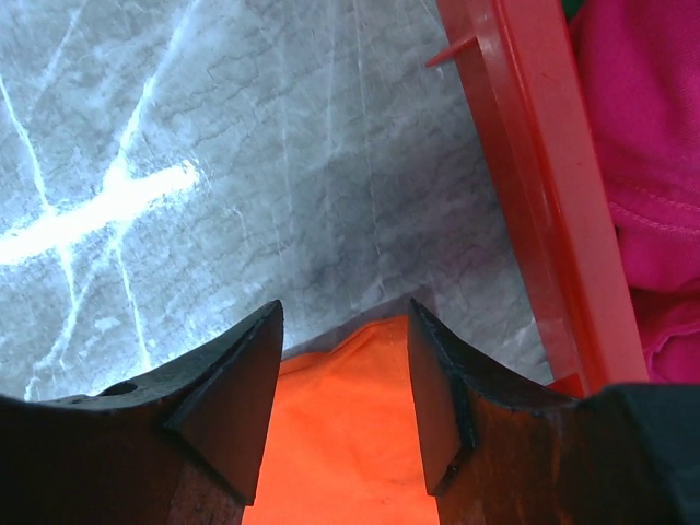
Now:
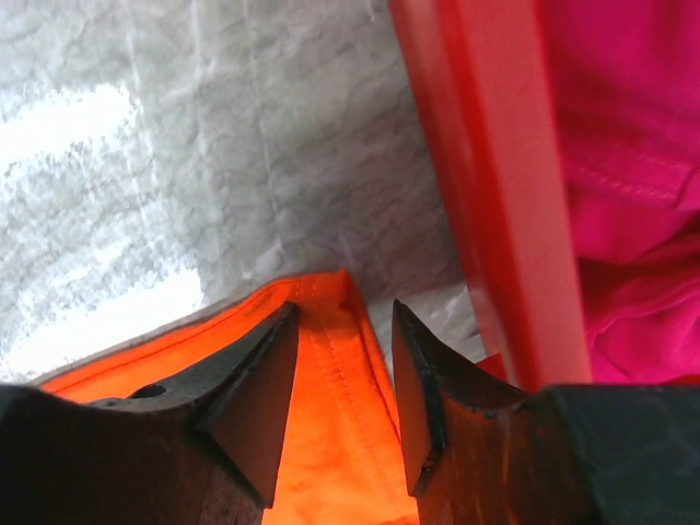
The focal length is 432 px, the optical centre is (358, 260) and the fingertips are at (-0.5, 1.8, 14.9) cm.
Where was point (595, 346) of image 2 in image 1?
[653, 365]
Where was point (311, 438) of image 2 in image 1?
[396, 454]
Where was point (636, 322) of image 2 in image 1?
[686, 340]
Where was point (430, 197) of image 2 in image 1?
[501, 241]
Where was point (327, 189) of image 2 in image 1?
[419, 236]
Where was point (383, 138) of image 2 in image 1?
[463, 196]
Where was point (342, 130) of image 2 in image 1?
[431, 191]
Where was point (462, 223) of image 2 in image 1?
[530, 261]
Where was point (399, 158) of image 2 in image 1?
[476, 211]
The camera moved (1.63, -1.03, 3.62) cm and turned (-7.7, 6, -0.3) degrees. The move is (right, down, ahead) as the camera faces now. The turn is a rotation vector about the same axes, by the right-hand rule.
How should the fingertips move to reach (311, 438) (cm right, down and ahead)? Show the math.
In image 1: (396, 454)
Lens distortion: small
Corrected for the turn = (396, 454) rotated by (7.7, -6, 0.3) degrees = (349, 387)
Shift in y = 387 − 438 = -51 px
Pixels from centre = 387 − 260 = 127 px
Depth = (focal length × move down − pixels from centre × move ahead) ÷ shift = (432 × (-1.03) − 127 × 3.62) ÷ (-51) = (-444.96 − 459.74) ÷ (-51) = -904.7 ÷ (-51) = 17.7 cm
Right of the camera = (x − centre x) × depth ÷ focal length = (311 − 358) × 17.7 ÷ 432 = -1.9 cm
Down from the camera = (y − centre y) × depth ÷ focal length = (438 − 260) × 17.7 ÷ 432 = 7.3 cm
Offset = (right, down, depth) − fingertips = (-1.9, 7.3, 17.7) − (-0.5, 1.8, 14.9) = (-1.4, 5.5, 2.8) cm
If I closed now, would that point be between the fingertips? no
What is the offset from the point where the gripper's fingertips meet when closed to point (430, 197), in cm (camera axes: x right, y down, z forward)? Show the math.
In image 1: (501, 241)
Lens distortion: small
Corrected for the turn = (501, 241) rotated by (7.7, -6, 0.3) degrees = (454, 184)
Shift in x = 454 − 430 = 24 px
Pixels from centre = 454 − 358 = 96 px
Depth = (focal length × move right − pixels from centre × move ahead) ÷ shift = (432 × 1.63 − 96 × 3.62) ÷ 24 = (704.16 − 347.52) ÷ 24 = 356.64 ÷ 24 = 14.9 cm
Right of the camera = (x − centre x) × depth ÷ focal length = (430 − 358) × 14.9 ÷ 432 = 2.5 cm
Down from the camera = (y − centre y) × depth ÷ focal length = (197 − 260) × 14.9 ÷ 432 = -2.2 cm
Offset = (right, down, depth) − fingertips = (2.5, -2.2, 14.9) − (-0.5, 1.8, 14.9) = (3.0, -4.0, 0.0) cm
If I closed now, would that point be between the fingertips? no
